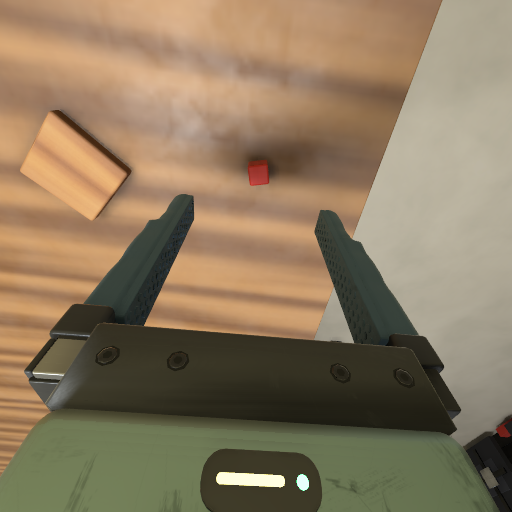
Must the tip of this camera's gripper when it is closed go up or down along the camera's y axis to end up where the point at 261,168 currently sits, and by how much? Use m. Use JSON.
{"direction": "up", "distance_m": 0.053}

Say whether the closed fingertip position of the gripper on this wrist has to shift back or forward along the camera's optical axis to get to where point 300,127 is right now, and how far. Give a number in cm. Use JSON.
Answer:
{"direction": "forward", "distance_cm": 6.4}

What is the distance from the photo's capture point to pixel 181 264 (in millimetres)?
320

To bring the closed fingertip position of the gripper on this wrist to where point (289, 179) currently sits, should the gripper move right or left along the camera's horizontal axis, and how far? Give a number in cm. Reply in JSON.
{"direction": "right", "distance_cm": 3.4}

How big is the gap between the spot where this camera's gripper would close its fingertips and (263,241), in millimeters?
134

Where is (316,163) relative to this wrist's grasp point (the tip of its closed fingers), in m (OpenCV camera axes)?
(0.059, -0.063, 0.081)

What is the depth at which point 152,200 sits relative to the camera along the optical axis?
0.272 meters

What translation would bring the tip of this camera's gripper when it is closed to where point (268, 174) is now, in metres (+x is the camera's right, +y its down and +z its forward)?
(0.011, -0.049, 0.070)

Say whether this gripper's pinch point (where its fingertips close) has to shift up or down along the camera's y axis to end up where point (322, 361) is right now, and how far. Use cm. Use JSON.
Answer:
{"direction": "down", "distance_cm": 5.3}

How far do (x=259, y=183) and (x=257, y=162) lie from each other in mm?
20

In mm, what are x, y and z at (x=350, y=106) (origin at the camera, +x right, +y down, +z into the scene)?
(82, -130, 220)

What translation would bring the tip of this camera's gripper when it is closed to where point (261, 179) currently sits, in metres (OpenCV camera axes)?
(0.005, -0.045, 0.072)

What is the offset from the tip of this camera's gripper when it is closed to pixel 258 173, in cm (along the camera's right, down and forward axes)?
(0.2, -4.9, 6.9)

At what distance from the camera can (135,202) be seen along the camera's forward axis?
0.273 metres

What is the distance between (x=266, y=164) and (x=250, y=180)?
0.068 ft

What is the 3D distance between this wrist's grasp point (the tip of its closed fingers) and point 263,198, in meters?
0.108

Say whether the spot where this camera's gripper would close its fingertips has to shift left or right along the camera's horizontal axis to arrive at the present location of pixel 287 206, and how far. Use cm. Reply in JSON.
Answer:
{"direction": "right", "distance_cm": 3.4}

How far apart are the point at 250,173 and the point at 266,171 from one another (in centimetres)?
1.5

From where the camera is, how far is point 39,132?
0.730 ft

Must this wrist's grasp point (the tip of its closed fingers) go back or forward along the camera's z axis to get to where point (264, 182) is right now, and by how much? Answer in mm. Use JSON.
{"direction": "forward", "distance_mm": 74}
